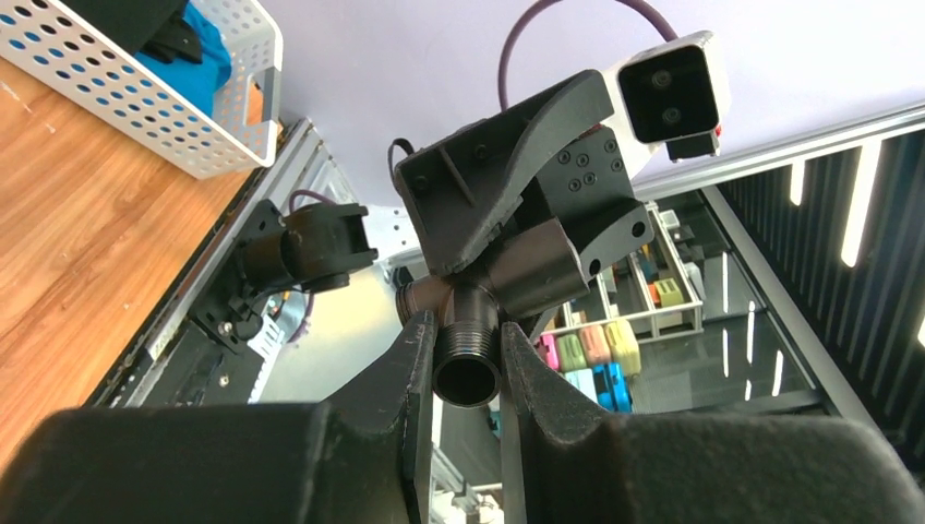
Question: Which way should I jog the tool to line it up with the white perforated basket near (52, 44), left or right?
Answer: Left

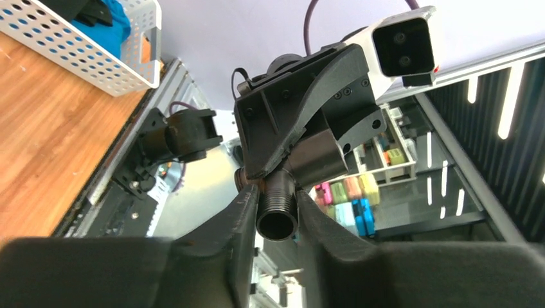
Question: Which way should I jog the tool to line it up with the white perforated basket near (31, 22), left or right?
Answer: Left

